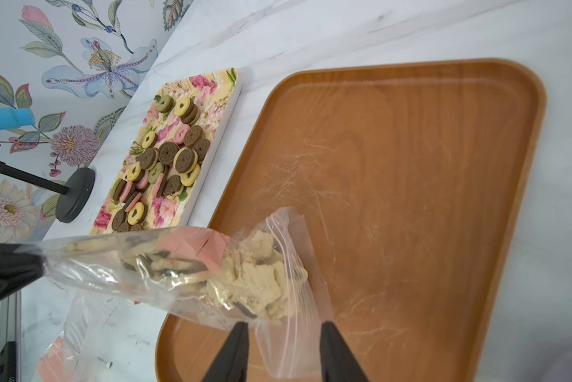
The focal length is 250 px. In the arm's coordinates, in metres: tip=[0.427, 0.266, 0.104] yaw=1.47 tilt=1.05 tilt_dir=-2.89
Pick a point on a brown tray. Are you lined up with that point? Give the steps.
Brown tray: at (396, 150)
Going straight down, the gripper lands at: (350, 340)
Offset right in the picture ≈ 0.051 m
Offset up in the picture ≈ 0.117 m
Picture right, in the arm's axes = (cos(yaw), sin(yaw)) = (cos(1.47), sin(1.47)) = (0.101, 0.995)
Picture up, in the arm's axes = (-sin(yaw), cos(yaw)) = (-0.995, 0.101)
Move = offset right × picture right + offset up × picture up = 0.051 × (0.101, 0.995) + 0.117 × (-0.995, 0.101) = (-0.111, 0.063) m
Target = tip + move = (0.427, 0.266) + (-0.111, 0.063) = (0.316, 0.329) m
Distance to move = √((-0.111)² + 0.063²) = 0.128 m
Lined up (within 0.02 m)? 0.128 ≥ 0.02, so no
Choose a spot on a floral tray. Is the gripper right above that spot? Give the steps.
Floral tray: at (211, 89)
Going straight down, the gripper lands at: (350, 340)
Offset right in the picture ≈ -0.170 m
Offset up in the picture ≈ 0.303 m
Picture right, in the arm's axes = (cos(yaw), sin(yaw)) = (cos(1.47), sin(1.47)) = (0.101, 0.995)
Picture up, in the arm's axes = (-sin(yaw), cos(yaw)) = (-0.995, 0.101)
Move = offset right × picture right + offset up × picture up = -0.170 × (0.101, 0.995) + 0.303 × (-0.995, 0.101) = (-0.319, -0.139) m
Target = tip + move = (0.427, 0.266) + (-0.319, -0.139) = (0.108, 0.127) m
Distance to move = √((-0.319)² + (-0.139)²) = 0.348 m
Lined up (within 0.02 m)? 0.348 ≥ 0.02, so no
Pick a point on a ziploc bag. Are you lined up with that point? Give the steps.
Ziploc bag: at (275, 279)
Going straight down, the gripper lands at: (350, 340)
Offset right in the picture ≈ -0.031 m
Offset up in the picture ≈ 0.031 m
Picture right, in the arm's axes = (cos(yaw), sin(yaw)) = (cos(1.47), sin(1.47)) = (0.101, 0.995)
Picture up, in the arm's axes = (-sin(yaw), cos(yaw)) = (-0.995, 0.101)
Move = offset right × picture right + offset up × picture up = -0.031 × (0.101, 0.995) + 0.031 × (-0.995, 0.101) = (-0.034, -0.028) m
Target = tip + move = (0.427, 0.266) + (-0.034, -0.028) = (0.393, 0.238) m
Distance to move = √((-0.034)² + (-0.028)²) = 0.044 m
Lined up (within 0.02 m)? 0.044 ≥ 0.02, so no
